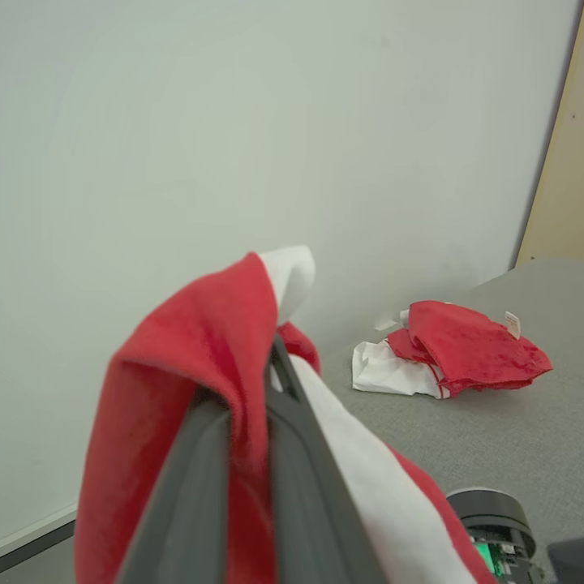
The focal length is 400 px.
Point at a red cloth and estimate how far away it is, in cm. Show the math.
Pixel: (453, 339)
Edge pixels: (410, 308), (517, 388)
Size in pixels = √((517 − 410)² + (388 − 308)²) = 134 px
Real size ≈ 18.2 cm
Distance from the camera = focal length × real size ÷ size in pixels = 400 × 18.2 ÷ 134 = 54.3 cm
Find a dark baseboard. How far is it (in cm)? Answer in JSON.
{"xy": [16, 556], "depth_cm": 69.3}
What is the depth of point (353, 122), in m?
0.827
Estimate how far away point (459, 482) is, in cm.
44.9
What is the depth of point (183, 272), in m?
0.707
